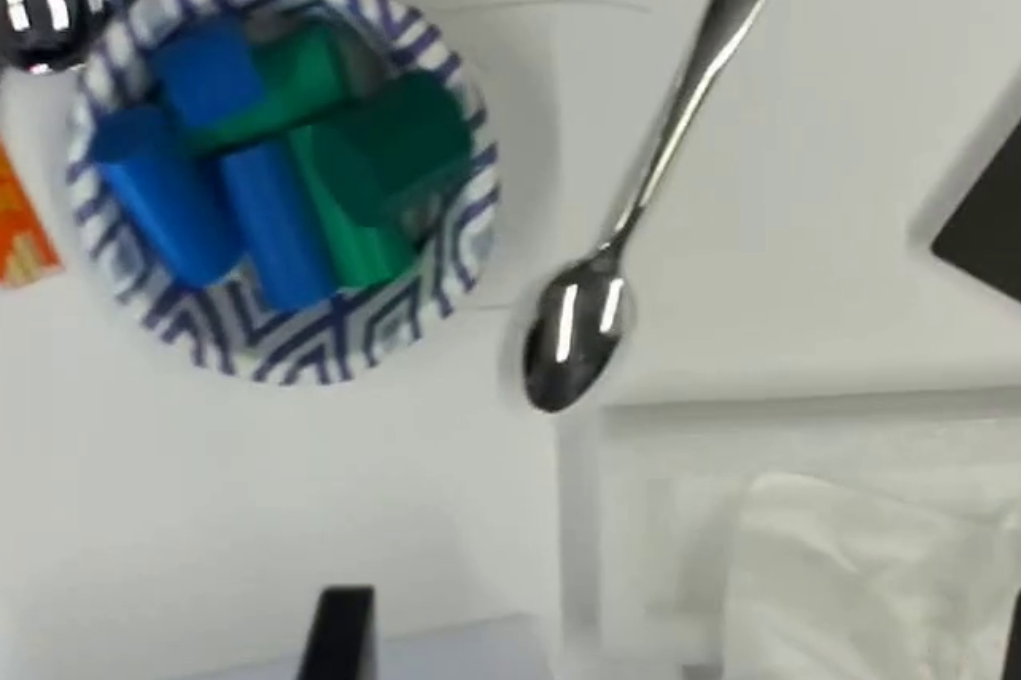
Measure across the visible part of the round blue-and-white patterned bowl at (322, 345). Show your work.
Physical size ≈ 14.9 cm
Edge pixels: (67, 169), (496, 169)
Size in the image = 496 − 67 = 429 px
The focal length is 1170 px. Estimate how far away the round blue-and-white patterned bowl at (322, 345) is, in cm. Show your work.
Depth = focal length × physical size / size in the image = 1170 × 14.9 / 429 = 40.6 cm
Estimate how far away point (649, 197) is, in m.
0.445
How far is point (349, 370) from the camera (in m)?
0.436
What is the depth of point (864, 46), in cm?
42.1
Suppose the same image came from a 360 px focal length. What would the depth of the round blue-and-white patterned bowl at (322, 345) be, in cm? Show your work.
Depth = focal length × physical size / size in the image = 360 × 14.9 / 429 = 12.5 cm
